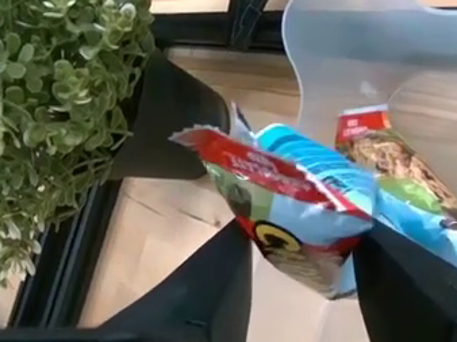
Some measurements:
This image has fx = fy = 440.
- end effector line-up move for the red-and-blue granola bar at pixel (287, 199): 0 centimeters left / 2 centimeters up
